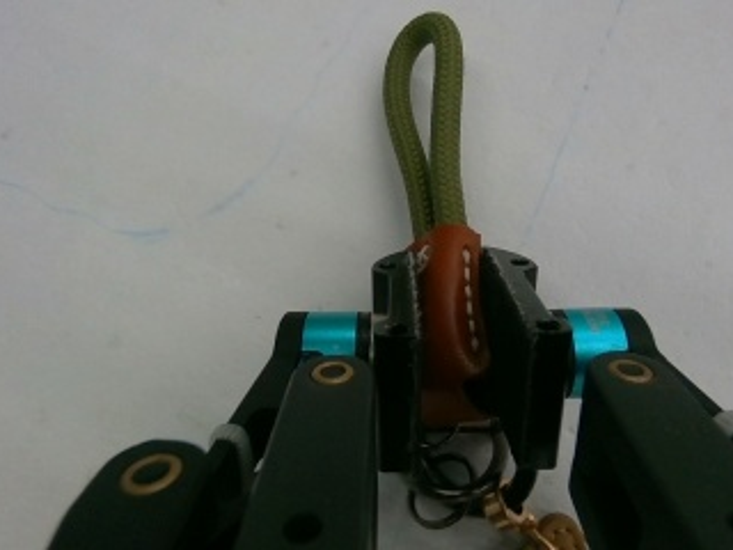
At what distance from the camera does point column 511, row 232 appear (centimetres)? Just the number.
12.6
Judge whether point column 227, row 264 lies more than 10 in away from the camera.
no
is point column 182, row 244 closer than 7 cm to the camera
no
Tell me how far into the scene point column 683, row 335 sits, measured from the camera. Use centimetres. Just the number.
11.3
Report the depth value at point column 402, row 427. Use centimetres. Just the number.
8.0
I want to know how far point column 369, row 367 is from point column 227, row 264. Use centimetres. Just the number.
6.9
